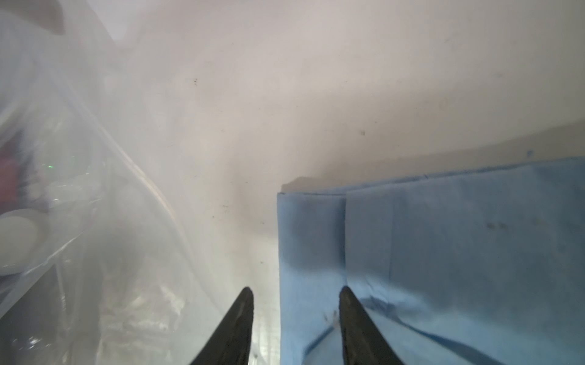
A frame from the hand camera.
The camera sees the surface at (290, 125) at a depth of 15.9 centimeters.
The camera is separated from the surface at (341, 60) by 15.7 centimeters.
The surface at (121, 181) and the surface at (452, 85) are 27.7 centimeters apart.
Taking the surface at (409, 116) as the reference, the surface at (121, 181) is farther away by 4.5 centimeters.
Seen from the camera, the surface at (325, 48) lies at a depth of 16.1 centimeters.
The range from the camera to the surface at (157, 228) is 17.5 centimeters.
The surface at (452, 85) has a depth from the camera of 14.0 centimeters.
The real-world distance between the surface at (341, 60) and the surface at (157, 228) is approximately 19.8 centimeters.
